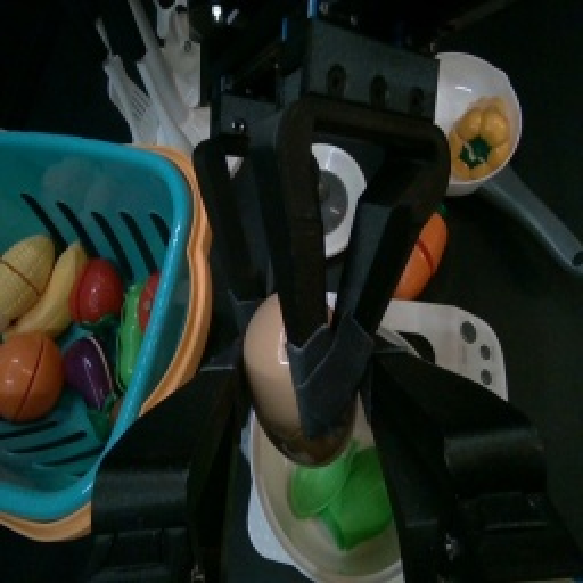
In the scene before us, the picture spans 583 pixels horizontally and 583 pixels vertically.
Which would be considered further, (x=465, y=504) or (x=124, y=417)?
(x=124, y=417)

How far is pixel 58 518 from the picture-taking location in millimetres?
177

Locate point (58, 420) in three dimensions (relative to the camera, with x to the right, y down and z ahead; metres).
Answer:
(-0.212, 0.086, 0.320)

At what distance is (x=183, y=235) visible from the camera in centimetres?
22.4

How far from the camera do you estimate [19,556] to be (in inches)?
12.34

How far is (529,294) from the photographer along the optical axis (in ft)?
1.027

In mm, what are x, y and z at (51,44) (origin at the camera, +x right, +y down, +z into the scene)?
(-343, -267, 503)

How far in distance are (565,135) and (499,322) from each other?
0.169 metres

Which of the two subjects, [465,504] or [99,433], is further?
[99,433]

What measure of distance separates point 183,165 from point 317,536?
20.8 cm

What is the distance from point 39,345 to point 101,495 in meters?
0.311

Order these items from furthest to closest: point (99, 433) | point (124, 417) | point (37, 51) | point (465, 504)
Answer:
point (37, 51)
point (99, 433)
point (124, 417)
point (465, 504)

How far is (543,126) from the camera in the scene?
35.8 centimetres

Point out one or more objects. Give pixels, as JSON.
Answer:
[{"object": "egg", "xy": [269, 374]}]

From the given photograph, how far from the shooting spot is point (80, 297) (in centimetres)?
32.3

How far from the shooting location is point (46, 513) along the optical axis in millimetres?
177

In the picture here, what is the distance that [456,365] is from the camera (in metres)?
0.270
